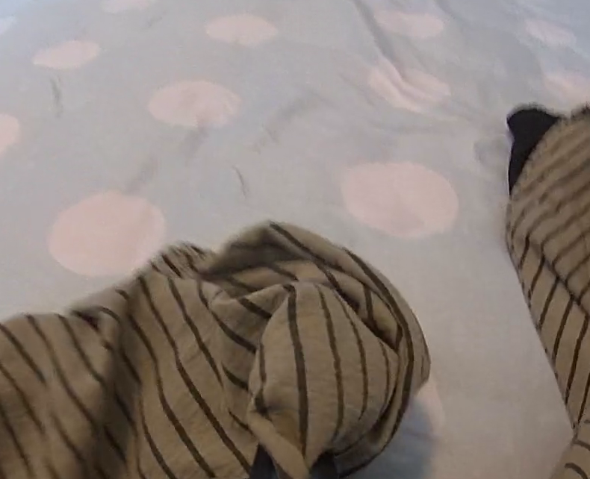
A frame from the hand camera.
Q: So is pixel (544, 476) further from the camera than 0.31 metres, would you say? Write 1 for yes and 0 for no.
A: 0
Q: Depth estimate for pixel (84, 245), please. Reply in plain English.
A: Pixel (84, 245) lies at roughly 0.313 metres from the camera.
Q: Which one is more in the foreground, pixel (396, 166) or pixel (380, 249)? Reply in plain English.
A: Comparing pixel (396, 166) with pixel (380, 249), the nearer to the camera is pixel (380, 249).
Q: From where the camera stands, is pixel (66, 133) or pixel (421, 204) closer? Reply in plain English.
A: The nearer to the camera, of pixel (66, 133) and pixel (421, 204), is pixel (421, 204).
Q: Can you tell how far pixel (233, 95) is from the camera? Reply in plain English.
A: From the viewpoint of this photo, pixel (233, 95) is 0.431 metres away.
